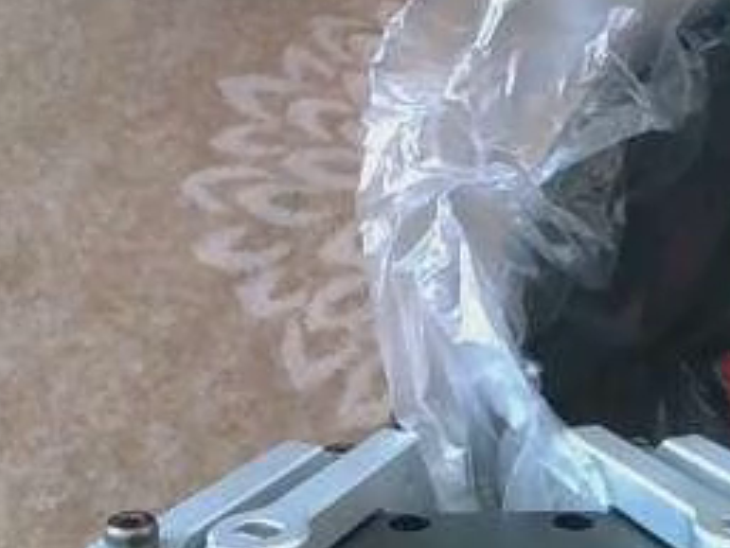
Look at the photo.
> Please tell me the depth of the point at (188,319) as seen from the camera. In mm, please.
633 millimetres
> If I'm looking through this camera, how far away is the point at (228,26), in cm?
79.6 centimetres
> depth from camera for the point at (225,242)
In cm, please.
67.1 centimetres
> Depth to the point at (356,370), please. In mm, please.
628 millimetres
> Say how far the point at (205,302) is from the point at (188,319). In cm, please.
1.5 centimetres
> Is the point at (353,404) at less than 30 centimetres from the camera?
no
